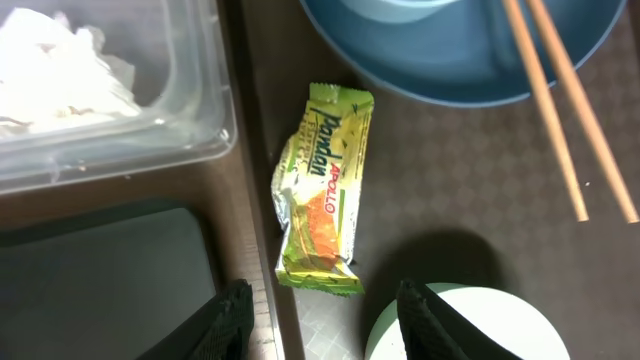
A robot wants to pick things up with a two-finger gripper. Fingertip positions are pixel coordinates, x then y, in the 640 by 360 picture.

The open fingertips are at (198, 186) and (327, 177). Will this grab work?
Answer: No

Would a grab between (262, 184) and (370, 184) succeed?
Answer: Yes

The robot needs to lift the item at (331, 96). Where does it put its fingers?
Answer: [[256, 180], [375, 186]]

